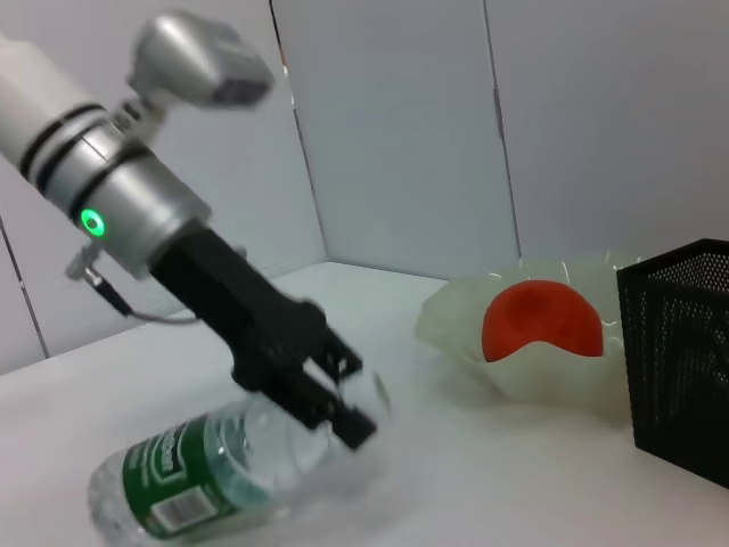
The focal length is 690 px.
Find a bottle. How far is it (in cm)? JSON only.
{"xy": [234, 460], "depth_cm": 36.9}
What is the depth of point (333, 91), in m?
0.884
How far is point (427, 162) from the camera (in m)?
0.773
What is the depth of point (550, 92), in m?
0.609
